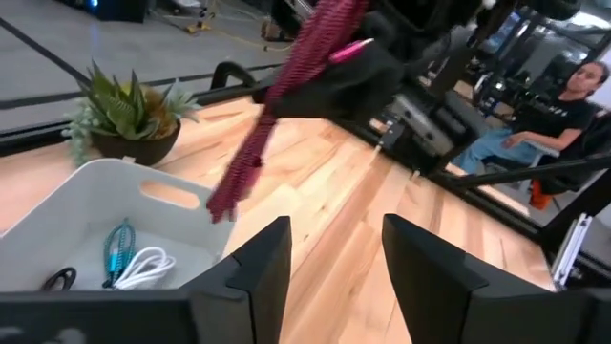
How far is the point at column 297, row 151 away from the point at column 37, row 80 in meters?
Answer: 2.010
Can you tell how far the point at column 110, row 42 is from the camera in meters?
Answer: 2.495
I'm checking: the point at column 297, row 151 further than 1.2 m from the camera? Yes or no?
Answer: no
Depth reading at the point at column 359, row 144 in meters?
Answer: 0.732
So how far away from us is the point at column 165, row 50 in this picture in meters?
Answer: 2.806
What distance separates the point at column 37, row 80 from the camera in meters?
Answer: 1.772
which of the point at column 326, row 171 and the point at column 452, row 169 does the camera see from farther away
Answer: point at column 452, row 169
